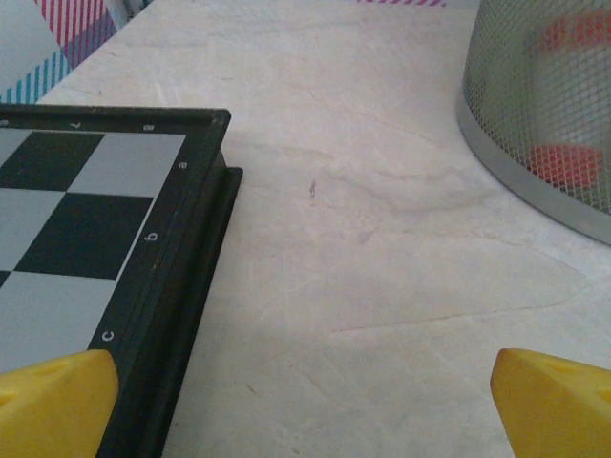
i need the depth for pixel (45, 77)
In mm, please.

Roughly 347 millimeters

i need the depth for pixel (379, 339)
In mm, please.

Roughly 155 millimeters

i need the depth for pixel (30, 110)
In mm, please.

Roughly 192 millimeters

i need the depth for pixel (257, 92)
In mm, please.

Roughly 272 millimeters

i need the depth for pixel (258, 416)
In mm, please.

Roughly 139 millimeters

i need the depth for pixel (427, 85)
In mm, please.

Roughly 268 millimeters

